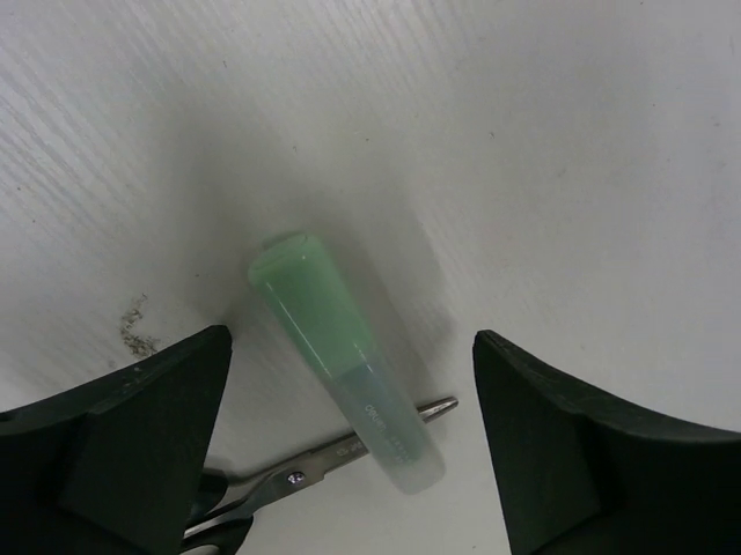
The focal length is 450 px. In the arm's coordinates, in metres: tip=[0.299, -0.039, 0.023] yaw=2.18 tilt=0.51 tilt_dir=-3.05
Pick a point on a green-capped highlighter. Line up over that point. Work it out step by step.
Green-capped highlighter: pixel (296, 276)
Spot straight below the gripper: (349, 335)
Offset right in the image ≈ -0.016 m
Offset up in the image ≈ 0.026 m
Image right, in the arm's axes = (cos(yaw), sin(yaw)) = (cos(2.18), sin(2.18)) = (-0.572, 0.820)
Image up, in the arm's axes = (-sin(yaw), cos(yaw)) = (-0.820, -0.572)
Move = offset right × image right + offset up × image up = -0.016 × (-0.572, 0.820) + 0.026 × (-0.820, -0.572) = (-0.012, -0.028) m
Goal = tip + move = (0.299, -0.039) + (-0.012, -0.028) = (0.287, -0.067) m
Distance to move = √((-0.012)² + (-0.028)²) = 0.030 m
Lined up before the move (within 0.02 m)? 0.030 ≥ 0.02, so no
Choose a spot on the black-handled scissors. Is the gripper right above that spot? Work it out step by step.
Black-handled scissors: pixel (227, 502)
Spot straight below the gripper: (349, 335)
Offset right in the image ≈ -0.048 m
Offset up in the image ≈ -0.075 m
Image right, in the arm's axes = (cos(yaw), sin(yaw)) = (cos(2.18), sin(2.18)) = (-0.572, 0.820)
Image up, in the arm's axes = (-sin(yaw), cos(yaw)) = (-0.820, -0.572)
Move = offset right × image right + offset up × image up = -0.048 × (-0.572, 0.820) + (-0.075) × (-0.820, -0.572) = (0.089, 0.004) m
Goal = tip + move = (0.299, -0.039) + (0.089, 0.004) = (0.388, -0.035) m
Distance to move = √(0.089² + 0.004²) = 0.089 m
Lined up (within 0.02 m)? 0.089 ≥ 0.02, so no
